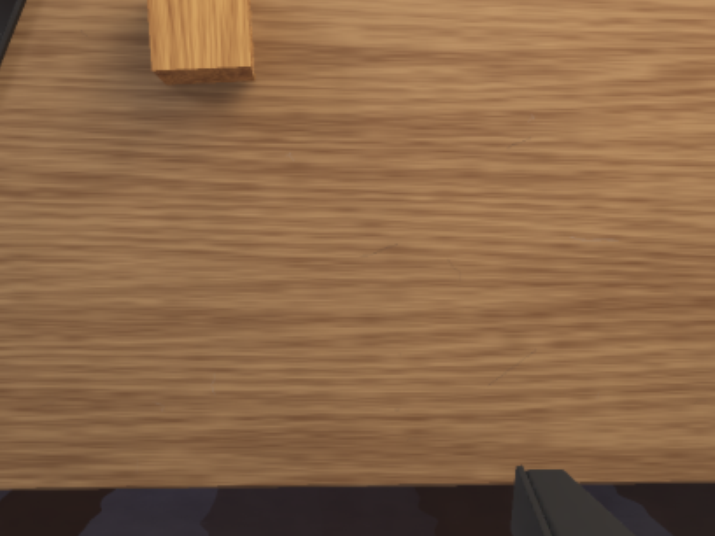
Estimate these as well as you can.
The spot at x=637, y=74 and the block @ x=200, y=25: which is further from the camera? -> the spot at x=637, y=74
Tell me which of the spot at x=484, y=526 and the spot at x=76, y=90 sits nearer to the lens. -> the spot at x=76, y=90
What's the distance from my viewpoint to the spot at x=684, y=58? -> approx. 43.9 cm
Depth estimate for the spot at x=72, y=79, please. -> approx. 41.4 cm
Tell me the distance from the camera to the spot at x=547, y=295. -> approx. 44.3 cm
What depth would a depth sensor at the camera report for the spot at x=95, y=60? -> approx. 41.4 cm
